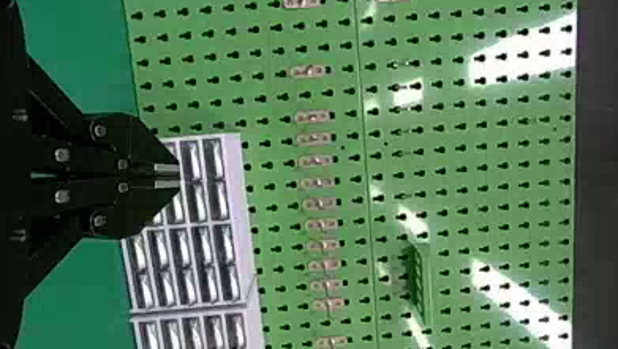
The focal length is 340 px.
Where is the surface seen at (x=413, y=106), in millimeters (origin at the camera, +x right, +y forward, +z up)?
(239, 775, 155)

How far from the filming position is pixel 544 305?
83.1 centimetres

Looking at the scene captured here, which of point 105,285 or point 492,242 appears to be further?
point 492,242

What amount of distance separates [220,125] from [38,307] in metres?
0.457

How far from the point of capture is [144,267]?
649 millimetres

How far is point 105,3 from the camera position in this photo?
2.171 ft

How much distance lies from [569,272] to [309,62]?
81.0 centimetres

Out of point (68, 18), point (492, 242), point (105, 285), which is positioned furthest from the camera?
point (492, 242)

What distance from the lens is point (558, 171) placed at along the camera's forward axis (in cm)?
78.9

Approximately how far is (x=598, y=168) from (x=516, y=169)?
10.60 inches

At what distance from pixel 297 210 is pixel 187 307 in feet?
0.994

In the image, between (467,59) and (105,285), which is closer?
(105,285)

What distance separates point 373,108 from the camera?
30.09 inches

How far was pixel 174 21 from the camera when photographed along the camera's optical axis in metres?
0.739

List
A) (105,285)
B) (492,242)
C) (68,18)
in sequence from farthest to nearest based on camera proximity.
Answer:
(492,242) > (105,285) > (68,18)

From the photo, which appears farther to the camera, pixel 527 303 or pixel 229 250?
pixel 527 303

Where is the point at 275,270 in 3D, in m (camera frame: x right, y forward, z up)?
(-0.079, 0.819, -0.232)

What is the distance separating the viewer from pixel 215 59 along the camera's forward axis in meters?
0.769

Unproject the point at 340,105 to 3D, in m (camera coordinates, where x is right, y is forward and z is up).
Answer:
(0.071, 0.765, 0.156)

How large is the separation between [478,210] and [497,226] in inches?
2.46

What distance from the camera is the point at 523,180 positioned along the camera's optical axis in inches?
31.14

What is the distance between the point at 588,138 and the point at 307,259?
77.5cm

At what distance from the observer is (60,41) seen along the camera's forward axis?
1.757 ft
